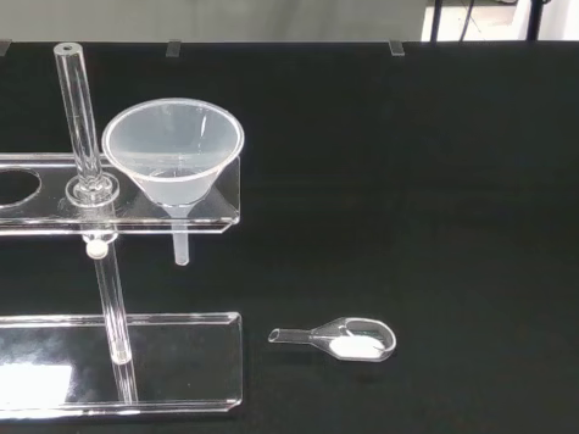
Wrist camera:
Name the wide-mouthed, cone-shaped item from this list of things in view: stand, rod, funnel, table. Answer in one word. Funnel
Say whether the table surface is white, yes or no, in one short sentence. No, the table surface is black.
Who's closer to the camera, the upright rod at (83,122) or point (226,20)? the upright rod at (83,122)
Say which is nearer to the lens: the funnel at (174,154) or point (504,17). the funnel at (174,154)
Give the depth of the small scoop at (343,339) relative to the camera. 63.0 centimetres
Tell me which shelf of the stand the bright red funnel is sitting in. The funnel in the stand's upper shelf is clear and whitish, not red.
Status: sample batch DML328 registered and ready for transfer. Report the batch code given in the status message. Batch DML328
